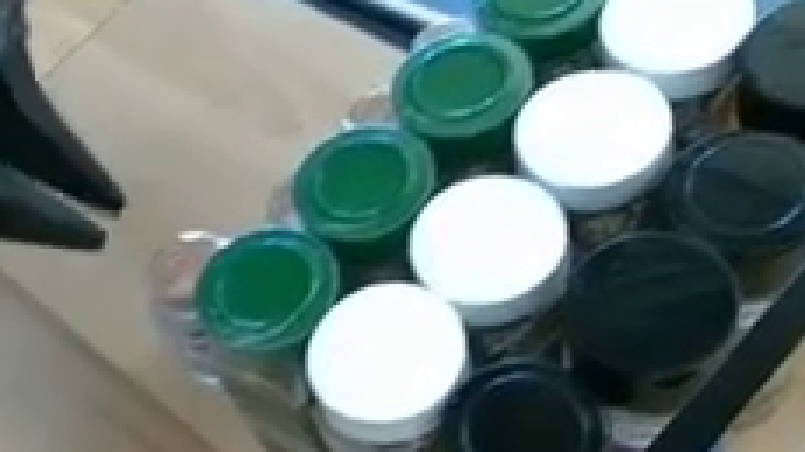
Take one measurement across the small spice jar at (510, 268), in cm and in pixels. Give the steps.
True span ≈ 4.3 cm
Endpoints: (414, 268), (568, 268)
Span in pixels = 568 - 414 = 154 px
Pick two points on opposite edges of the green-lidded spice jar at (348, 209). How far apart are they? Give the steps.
True span ≈ 4.1 cm
Endpoints: (297, 220), (431, 192)
Span in pixels = √((431 - 297)² + (220 - 192)²) = 137 px
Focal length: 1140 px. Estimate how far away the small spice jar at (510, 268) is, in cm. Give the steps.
Depth = focal length × true span / span in pixels = 1140 × 4.3 / 154 = 31.8 cm
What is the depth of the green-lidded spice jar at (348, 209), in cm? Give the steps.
Depth = focal length × true span / span in pixels = 1140 × 4.1 / 137 = 34.1 cm
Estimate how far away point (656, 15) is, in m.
0.348
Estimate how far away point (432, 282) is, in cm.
32.4
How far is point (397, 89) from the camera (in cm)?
36.6
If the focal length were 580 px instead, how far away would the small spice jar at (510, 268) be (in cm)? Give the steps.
Depth = focal length × true span / span in pixels = 580 × 4.3 / 154 = 16.2 cm
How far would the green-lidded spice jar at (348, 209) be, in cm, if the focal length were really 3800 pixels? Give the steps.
Depth = focal length × true span / span in pixels = 3800 × 4.1 / 137 = 113.7 cm
